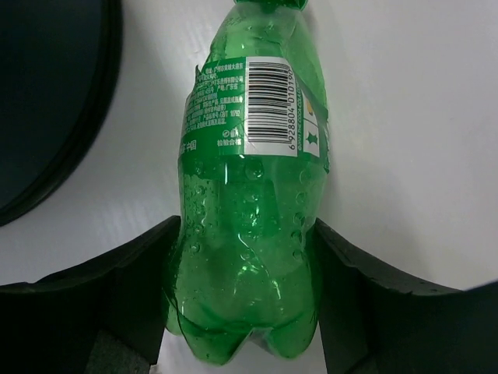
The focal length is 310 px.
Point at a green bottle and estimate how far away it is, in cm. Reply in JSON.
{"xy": [243, 280], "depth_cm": 9.6}
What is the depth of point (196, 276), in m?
0.101
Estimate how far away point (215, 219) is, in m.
0.102
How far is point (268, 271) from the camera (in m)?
0.098
